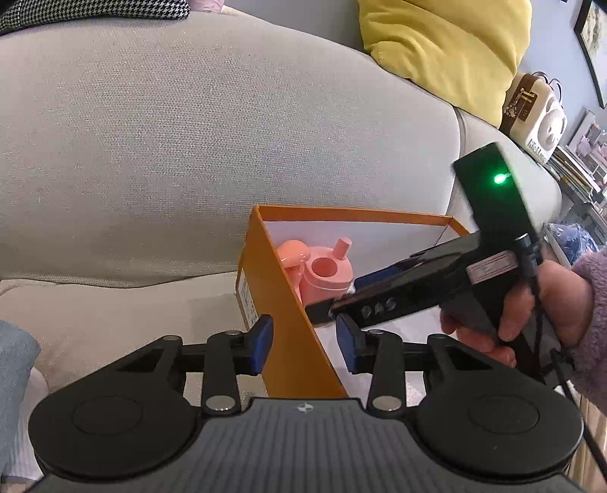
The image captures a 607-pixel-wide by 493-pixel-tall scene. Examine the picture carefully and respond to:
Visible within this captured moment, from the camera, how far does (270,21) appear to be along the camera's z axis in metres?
0.307

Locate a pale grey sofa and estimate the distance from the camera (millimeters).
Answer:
(190, 152), 251 millimeters

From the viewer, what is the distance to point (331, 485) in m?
0.038

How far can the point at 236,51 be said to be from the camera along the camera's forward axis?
8.80 inches

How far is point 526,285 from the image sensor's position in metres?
0.131

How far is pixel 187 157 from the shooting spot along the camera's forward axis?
252mm

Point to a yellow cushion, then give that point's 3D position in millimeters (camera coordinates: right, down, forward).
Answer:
(448,49), at (231, -327, 309)

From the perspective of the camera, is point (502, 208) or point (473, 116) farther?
point (473, 116)

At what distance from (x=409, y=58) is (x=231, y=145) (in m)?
0.286

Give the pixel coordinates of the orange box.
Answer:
[292, 334]

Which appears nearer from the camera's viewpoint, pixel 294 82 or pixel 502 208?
pixel 502 208

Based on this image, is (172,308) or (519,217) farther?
(172,308)

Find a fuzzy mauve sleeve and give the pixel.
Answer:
[598, 335]

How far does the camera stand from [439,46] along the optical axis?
11.97 inches

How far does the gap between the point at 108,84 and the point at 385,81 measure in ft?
1.066

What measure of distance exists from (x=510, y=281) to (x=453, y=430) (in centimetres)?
13.3

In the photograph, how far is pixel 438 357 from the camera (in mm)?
79

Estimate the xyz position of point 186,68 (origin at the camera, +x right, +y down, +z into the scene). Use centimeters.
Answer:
(-11.2, -18.2, 21.0)

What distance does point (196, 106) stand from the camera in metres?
0.232

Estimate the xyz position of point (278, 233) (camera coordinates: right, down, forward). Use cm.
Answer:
(-2.2, -2.2, 26.9)

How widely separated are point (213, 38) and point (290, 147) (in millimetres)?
150
